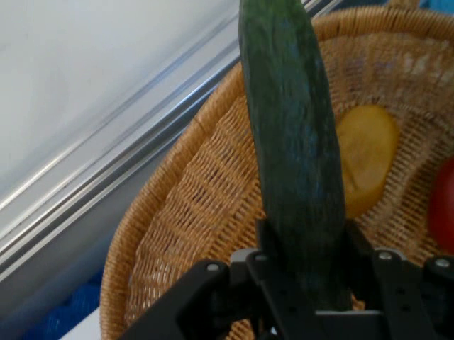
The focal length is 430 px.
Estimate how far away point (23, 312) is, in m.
0.542
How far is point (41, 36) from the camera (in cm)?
46.4
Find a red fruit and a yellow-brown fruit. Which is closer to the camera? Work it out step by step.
Red fruit: pixel (443, 212), depth ~ 28.0 cm
Yellow-brown fruit: pixel (369, 155), depth ~ 31.1 cm
Depths: 28.0 < 31.1
Closer: red fruit
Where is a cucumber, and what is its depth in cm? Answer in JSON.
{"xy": [295, 142], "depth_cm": 14.9}
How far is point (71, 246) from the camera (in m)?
0.510
